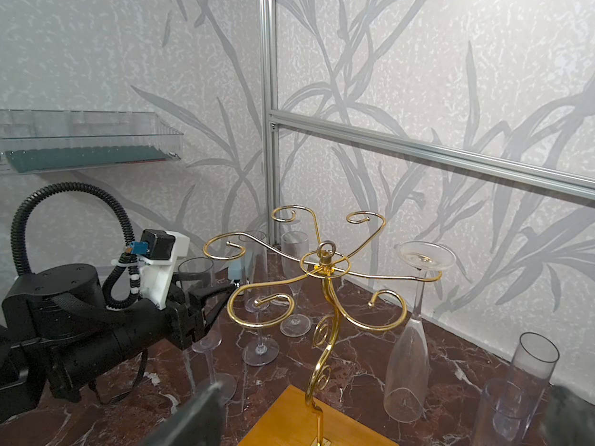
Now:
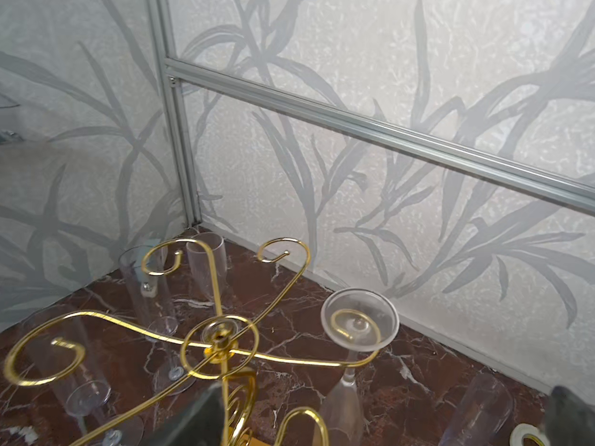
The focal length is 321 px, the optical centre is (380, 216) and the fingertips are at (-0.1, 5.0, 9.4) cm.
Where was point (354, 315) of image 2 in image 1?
[419, 256]
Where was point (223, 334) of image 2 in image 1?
[328, 252]
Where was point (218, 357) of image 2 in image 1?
[323, 270]
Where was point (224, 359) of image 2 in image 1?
[327, 272]
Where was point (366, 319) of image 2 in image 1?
[432, 258]
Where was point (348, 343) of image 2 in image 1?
[418, 268]
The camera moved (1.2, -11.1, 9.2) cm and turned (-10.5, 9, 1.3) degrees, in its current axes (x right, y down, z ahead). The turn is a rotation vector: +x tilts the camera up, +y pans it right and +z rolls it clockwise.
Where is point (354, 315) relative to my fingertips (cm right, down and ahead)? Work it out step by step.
Match in image 1: (419, 256)
Lens distortion: small
With the camera's turn undone = (419, 256) rotated by (10.5, -9, -1.3) degrees = (368, 196)
Parallax in y = 196 − 315 = -119 px
Pixels from centre = 196 − 216 = -20 px
Depth = (focal length × move down − pixels from centre × move ahead) ÷ parallax = (321 × (-11.1) − (-20) × 9.2) ÷ (-119) = (-3563.1 − (-184)) ÷ (-119) = -3379.1 ÷ (-119) = 28.4 cm
Right of the camera ≈ -2.3 cm
Down from the camera ≈ 8.2 cm
Offset = (right, down, depth) − fingertips = (-2.3, 8.2, 28.4) − (-0.1, 5.0, 9.4) = (-2.2, 3.2, 19.0) cm
Between the fingers? no
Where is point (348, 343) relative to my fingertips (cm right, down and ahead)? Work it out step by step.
Match in image 1: (418, 268)
Lens distortion: small
With the camera's turn undone = (418, 268) rotated by (10.5, -9, -1.3) degrees = (368, 208)
Parallax in y = 208 − 343 = -135 px
Pixels from centre = 208 − 216 = -8 px
Depth = (focal length × move down − pixels from centre × move ahead) ÷ parallax = (321 × (-11.1) − (-8) × 9.2) ÷ (-135) = (-3563.1 − (-73.6)) ÷ (-135) = -3489.5 ÷ (-135) = 25.8 cm
Right of the camera ≈ -2.6 cm
Down from the camera ≈ 9.6 cm
Offset = (right, down, depth) − fingertips = (-2.6, 9.6, 25.8) − (-0.1, 5.0, 9.4) = (-2.5, 4.6, 16.4) cm
Between the fingers? no
